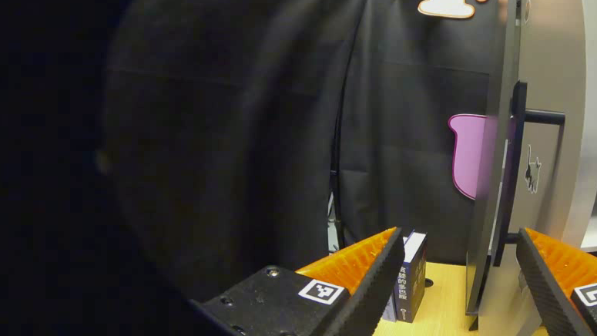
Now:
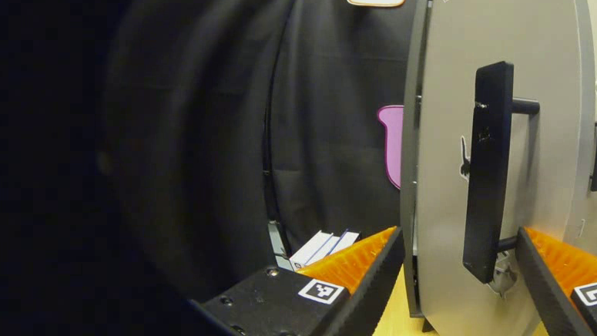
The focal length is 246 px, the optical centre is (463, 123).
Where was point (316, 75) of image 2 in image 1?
[389, 81]
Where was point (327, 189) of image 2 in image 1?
[393, 191]
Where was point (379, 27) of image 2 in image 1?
[450, 37]
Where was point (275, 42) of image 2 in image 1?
[346, 47]
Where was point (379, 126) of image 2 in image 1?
[449, 133]
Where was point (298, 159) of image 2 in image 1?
[367, 161]
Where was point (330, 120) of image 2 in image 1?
[401, 125]
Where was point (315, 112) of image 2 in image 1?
[386, 116]
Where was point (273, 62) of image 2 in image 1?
[344, 66]
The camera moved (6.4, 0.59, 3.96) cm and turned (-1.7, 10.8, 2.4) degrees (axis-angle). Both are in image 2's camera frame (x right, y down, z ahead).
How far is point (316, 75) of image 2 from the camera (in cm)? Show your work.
In image 1: (389, 81)
Lens distortion: too large to triangulate
Depth: about 60.1 cm
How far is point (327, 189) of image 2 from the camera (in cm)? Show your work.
In image 1: (393, 191)
Lens distortion: too large to triangulate
Depth: about 61.8 cm
